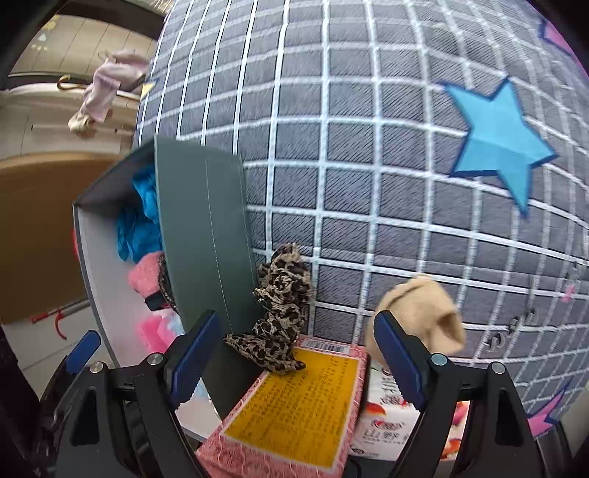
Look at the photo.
For this image, determine the depth of the spot at (131, 275). Measure in mm. Just the number.
Answer: 204
Say which is nearer to the lens: the spot at (226, 191) or the spot at (271, 414).
Answer: spot at (271, 414)
How distant is the spot at (444, 266) from the spot at (207, 303)? Measure in mm. Just the number.
Answer: 178
Is the spot at (207, 303) farther from the camera than the spot at (168, 185)? Yes or no?
Answer: Yes
